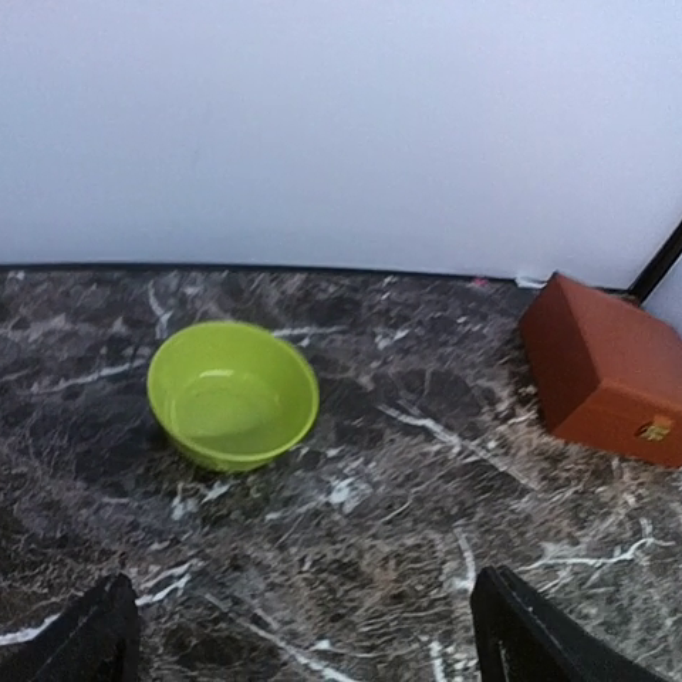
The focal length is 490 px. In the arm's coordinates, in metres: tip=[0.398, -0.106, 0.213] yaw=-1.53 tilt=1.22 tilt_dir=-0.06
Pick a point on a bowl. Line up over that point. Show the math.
Bowl: pixel (232, 394)
Going straight down, the gripper lands at: (209, 681)
Gap right in the picture ~ -0.003 m
Gap up in the picture ~ 0.203 m
Picture right, in the arm's axes = (cos(yaw), sin(yaw)) = (cos(-1.53), sin(-1.53)) = (0.041, -0.999)
Picture up, in the arm's axes = (-sin(yaw), cos(yaw)) = (0.999, 0.041)
Move = gap right * picture right + gap up * picture up = -0.003 * (0.041, -0.999) + 0.203 * (0.999, 0.041) = (0.203, 0.011) m
New position = tip + move = (0.398, -0.106) + (0.203, 0.011) = (0.601, -0.095) m
Length of the move = sqrt(0.203**2 + 0.011**2) = 0.203 m
Already lined up (within 0.02 m)? 0.203 >= 0.02, so no
